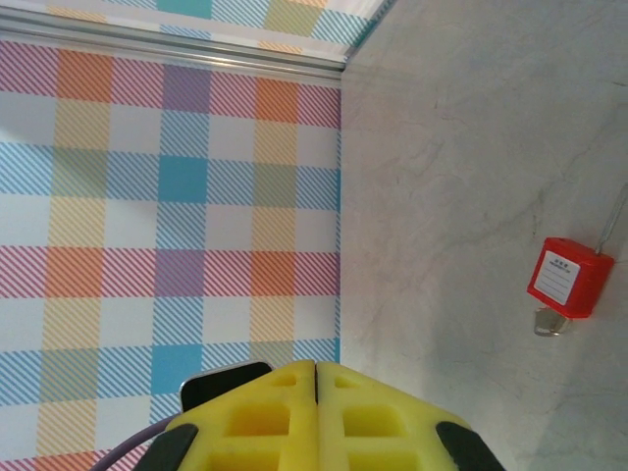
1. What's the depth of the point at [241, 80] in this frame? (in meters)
approx. 0.760 m
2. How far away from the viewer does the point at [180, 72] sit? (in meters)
approx. 0.729 m
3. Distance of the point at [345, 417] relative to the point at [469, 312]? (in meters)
approx. 0.348 m
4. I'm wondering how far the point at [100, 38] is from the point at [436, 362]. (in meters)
approx. 0.749 m
